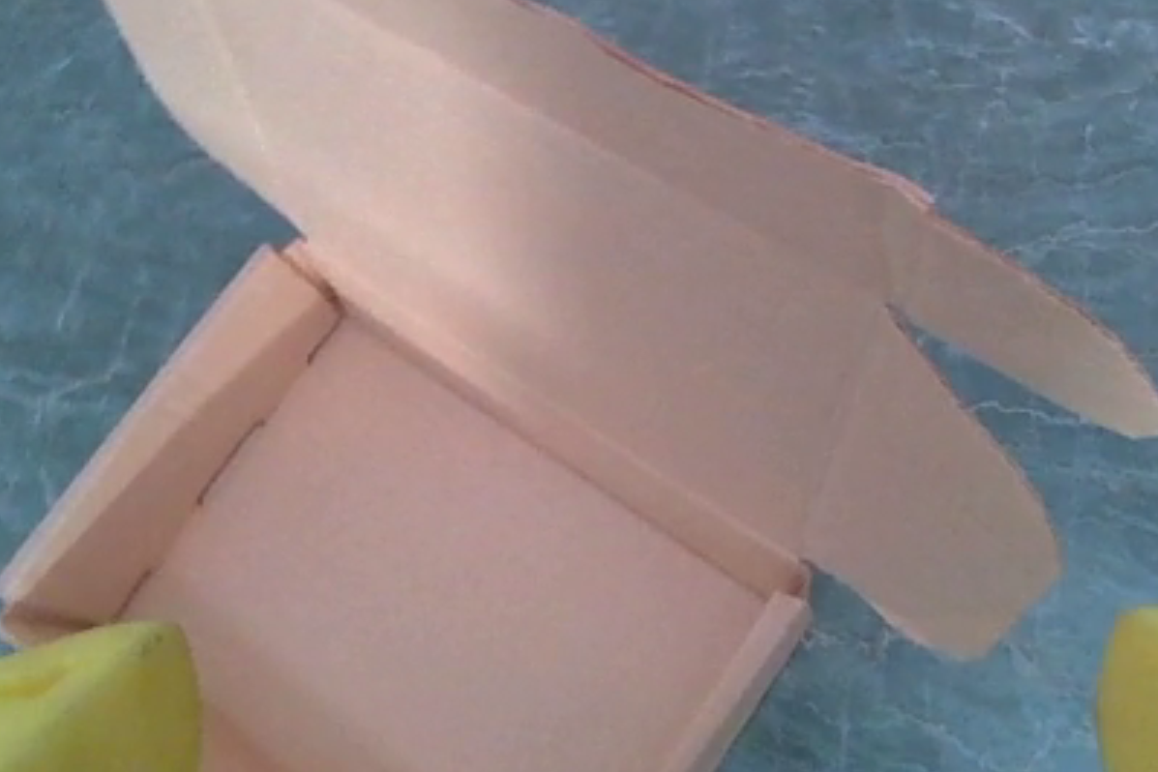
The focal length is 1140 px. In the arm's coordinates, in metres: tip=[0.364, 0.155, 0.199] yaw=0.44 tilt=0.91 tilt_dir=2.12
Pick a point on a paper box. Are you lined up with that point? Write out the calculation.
Paper box: pixel (483, 489)
Where the gripper would land if lowered straight down: (742, 735)
Gap right in the image ~ -0.064 m
Gap up in the image ~ 0.059 m
Image right, in the arm's axes = (cos(yaw), sin(yaw)) = (cos(0.44), sin(0.44)) = (0.905, 0.426)
Image up, in the arm's axes = (-sin(yaw), cos(yaw)) = (-0.426, 0.905)
Move = gap right * image right + gap up * image up = -0.064 * (0.905, 0.426) + 0.059 * (-0.426, 0.905) = (-0.083, 0.026) m
Target = tip + move = (0.364, 0.155) + (-0.083, 0.026) = (0.281, 0.181) m
Distance to move = sqrt((-0.083)**2 + 0.026**2) = 0.087 m
Lined up (within 0.02 m)? 0.087 >= 0.02, so no
